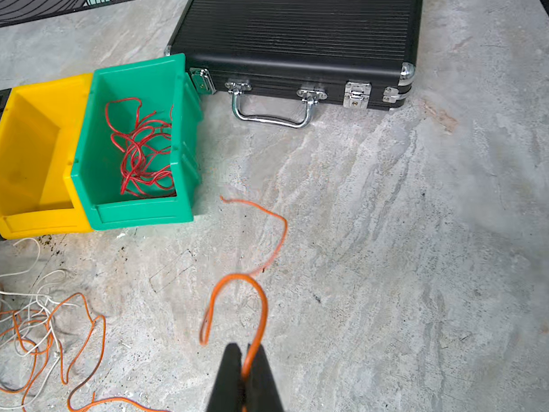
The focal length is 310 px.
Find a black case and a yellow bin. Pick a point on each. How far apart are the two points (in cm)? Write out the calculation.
Black case: pixel (298, 20), depth ≈ 36.4 cm
Yellow bin: pixel (26, 192), depth ≈ 39.6 cm
Gap in the image plane ≈ 39.6 cm
Depth gap = 39.6 - 36.4 = 3.2 cm
Straight-line distance = √(gap in the image plane² + depth gap²) = √(39.6² + 3.2²) = 39.7 cm
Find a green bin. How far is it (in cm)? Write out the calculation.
Location: (156, 80)
Edges: (129, 64), (144, 224)
Size in the image = √((144 - 129)² + (224 - 64)²) = 161 px
Real size ≈ 18.4 cm
Distance from the camera = focal length · real size / size in the image = 310 · 18.4 / 161 = 35.4 cm
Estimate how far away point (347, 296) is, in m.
0.296
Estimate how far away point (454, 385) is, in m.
0.254
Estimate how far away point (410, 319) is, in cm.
27.8
